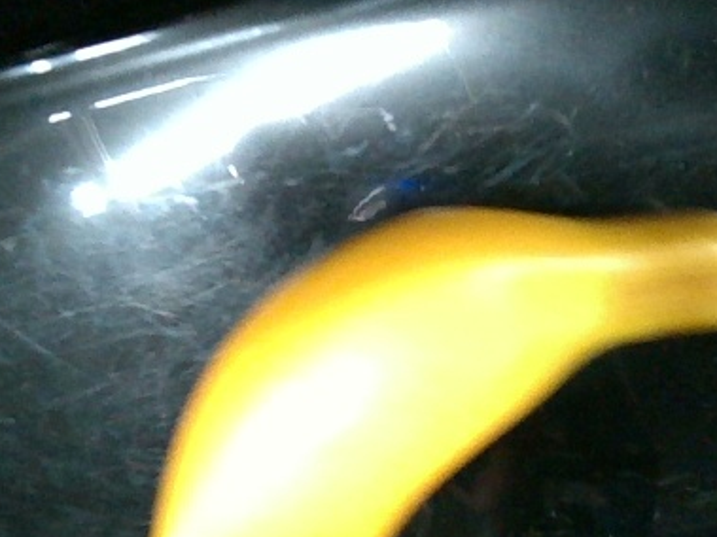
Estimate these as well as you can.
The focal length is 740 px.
- closer to camera (point x=347, y=464 vs point x=282, y=252): Point x=347, y=464
- point x=583, y=51 observed depth: 12 centimetres
- point x=282, y=252 → point x=500, y=520 length: 7 centimetres
- point x=606, y=186 depth value: 13 centimetres
- point x=606, y=186 distance from point x=347, y=464: 7 centimetres
- point x=500, y=520 distance to camera: 14 centimetres
- distance between point x=127, y=110 and point x=576, y=25: 8 centimetres
- camera range to point x=576, y=25: 12 centimetres
